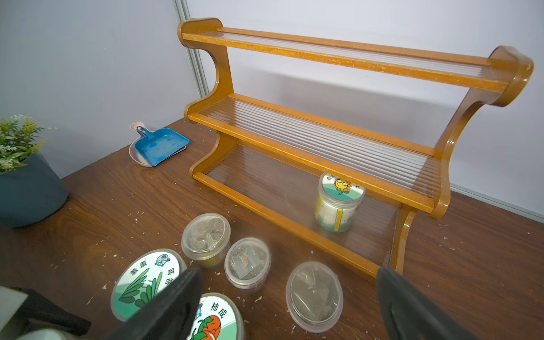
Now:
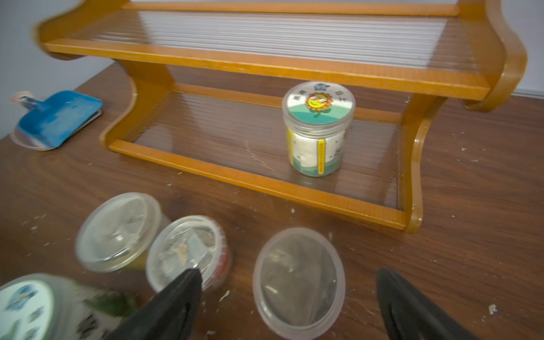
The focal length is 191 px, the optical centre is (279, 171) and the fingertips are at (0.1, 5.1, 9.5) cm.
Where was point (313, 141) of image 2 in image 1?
[334, 208]
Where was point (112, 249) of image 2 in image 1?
[199, 247]
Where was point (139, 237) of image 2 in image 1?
[216, 244]
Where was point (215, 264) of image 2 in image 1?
[264, 272]
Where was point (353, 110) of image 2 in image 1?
[363, 195]
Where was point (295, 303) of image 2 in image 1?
[310, 307]
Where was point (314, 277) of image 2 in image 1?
[324, 295]
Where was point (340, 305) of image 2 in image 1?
[338, 316]
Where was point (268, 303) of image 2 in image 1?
[294, 302]
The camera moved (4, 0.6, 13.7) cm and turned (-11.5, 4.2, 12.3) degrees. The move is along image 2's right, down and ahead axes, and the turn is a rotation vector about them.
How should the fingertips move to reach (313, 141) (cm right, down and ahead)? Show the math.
Match in image 1: (334, 208)
Lens distortion: small, but non-square pixels can throw off triangulation
Estimated depth ≈ 22.8 cm
Right of the camera ≈ 4.0 cm
Down from the camera ≈ -3.3 cm
From the fingertips = (right, down, depth) − fingertips = (4.0, -3.3, 22.8) − (0.1, 5.1, 9.5) = (3.9, -8.4, 13.3) cm
Would closing now pinch that exact spot? no
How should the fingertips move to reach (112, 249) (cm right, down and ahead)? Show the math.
Match in image 1: (199, 247)
Lens distortion: small
With the camera's turn undone = (199, 247) rotated by (11.5, -4.2, -12.3) degrees = (202, 223)
Shift in x = 202 − 112 = 90 px
Pixels from centre = 202 − 279 = -77 px
Depth = (focal length × move right − pixels from centre × move ahead) ÷ shift = (191 × 4 − (-77) × 13.7) ÷ 90 = (764 − (-1054.9)) ÷ 90 = 1818.9 ÷ 90 = 20.2 cm
Right of the camera ≈ -17.8 cm
Down from the camera ≈ 7.7 cm
From the fingertips = (right, down, depth) − fingertips = (-17.8, 7.7, 20.2) − (0.1, 5.1, 9.5) = (-17.9, 2.6, 10.7) cm
Would closing now pinch that exact spot? no
